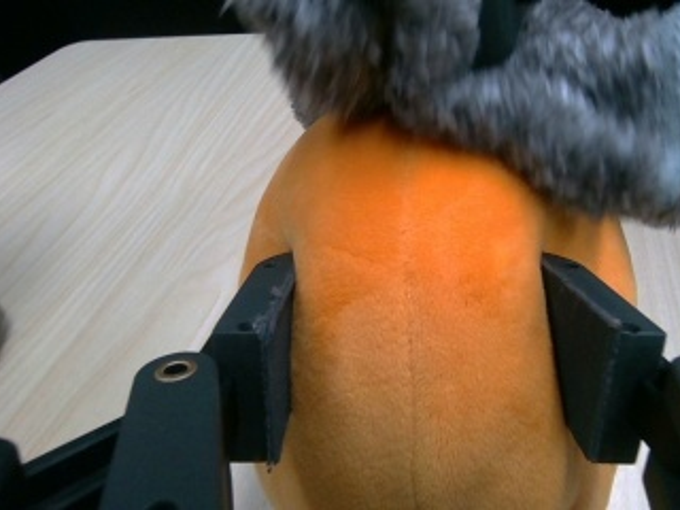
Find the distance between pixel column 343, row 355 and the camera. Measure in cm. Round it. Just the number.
8
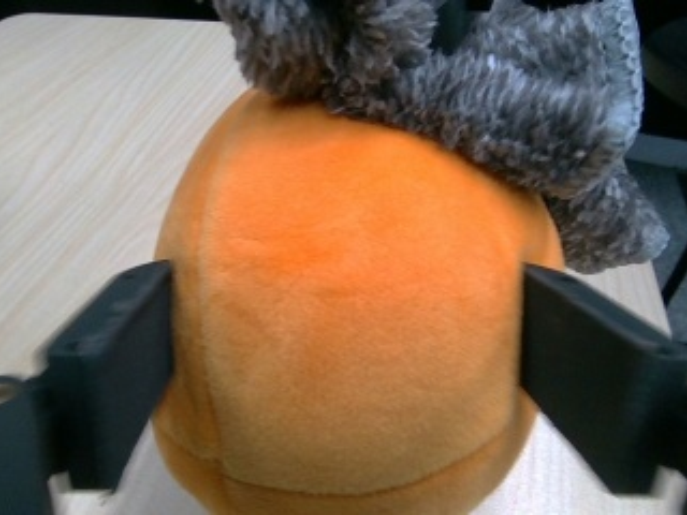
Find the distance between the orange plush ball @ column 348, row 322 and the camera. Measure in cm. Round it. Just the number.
8
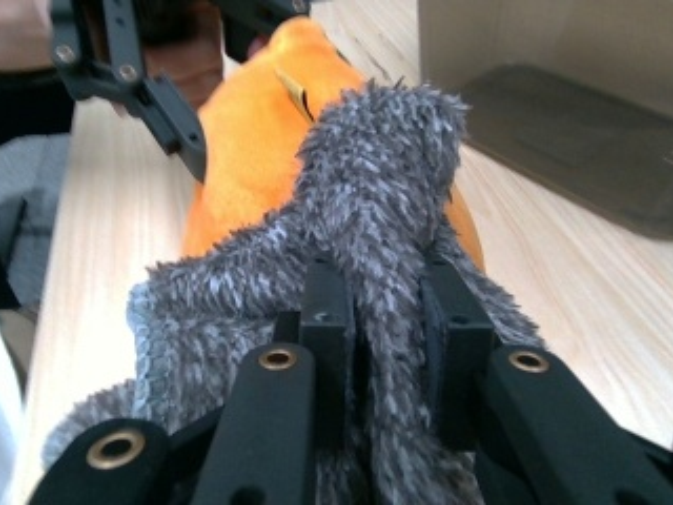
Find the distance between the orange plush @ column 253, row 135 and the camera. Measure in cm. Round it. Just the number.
14
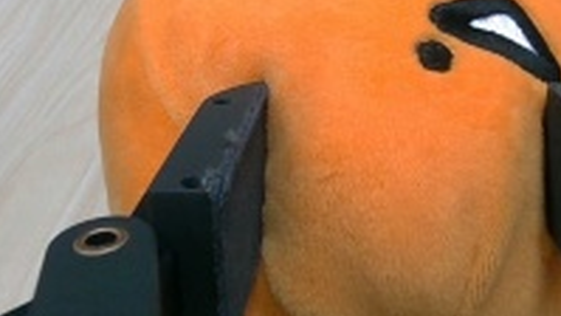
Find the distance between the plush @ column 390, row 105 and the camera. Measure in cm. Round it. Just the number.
9
